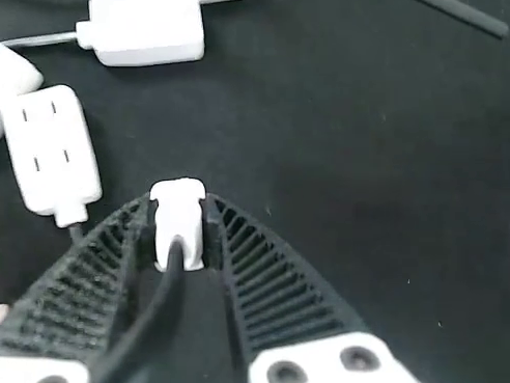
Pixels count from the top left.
> Longest visible extent of the small white plug near (55, 165)?
[1] 5.6 centimetres
[2] 12.2 centimetres
[3] 2.6 centimetres
1
> gripper aperture needed for the small white plug near (55, 165)?
[1] 5.7 centimetres
[2] 3.2 centimetres
2
> How far into the scene is the small white plug near (55, 165), counting from the camera?
[1] 29.0 centimetres
[2] 18.7 centimetres
2
